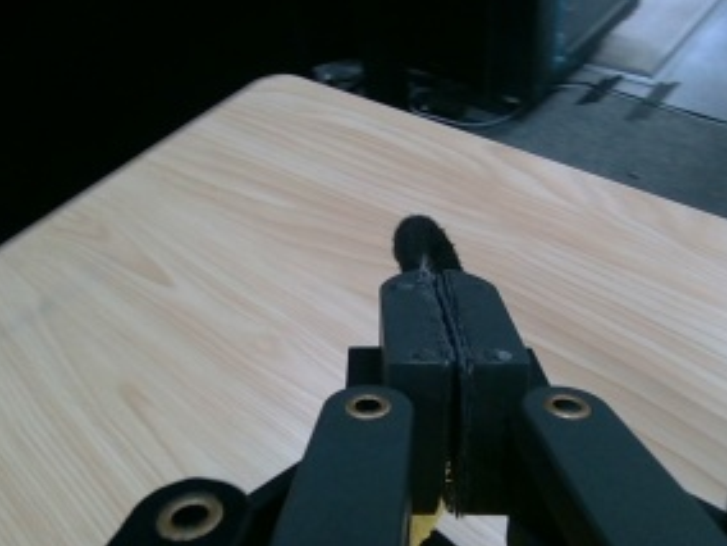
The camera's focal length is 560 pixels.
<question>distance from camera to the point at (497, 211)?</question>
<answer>30.8 centimeters</answer>
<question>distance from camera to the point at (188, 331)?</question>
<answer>28.7 centimeters</answer>
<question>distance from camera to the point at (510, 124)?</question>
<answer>140.8 centimeters</answer>
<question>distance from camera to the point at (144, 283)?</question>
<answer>31.8 centimeters</answer>
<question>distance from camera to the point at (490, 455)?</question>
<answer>7.4 centimeters</answer>
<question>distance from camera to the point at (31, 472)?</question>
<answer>24.8 centimeters</answer>
